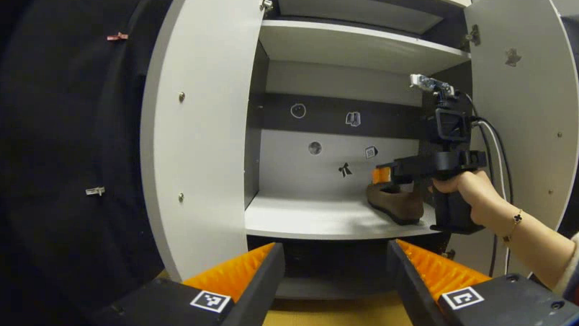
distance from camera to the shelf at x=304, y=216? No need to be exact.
About 21 inches

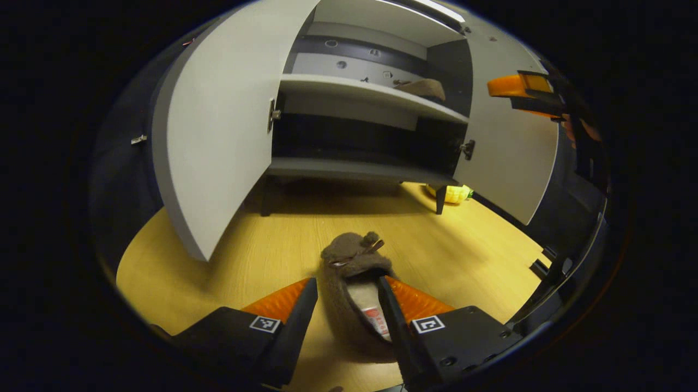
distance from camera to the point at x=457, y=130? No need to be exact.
About 15 inches

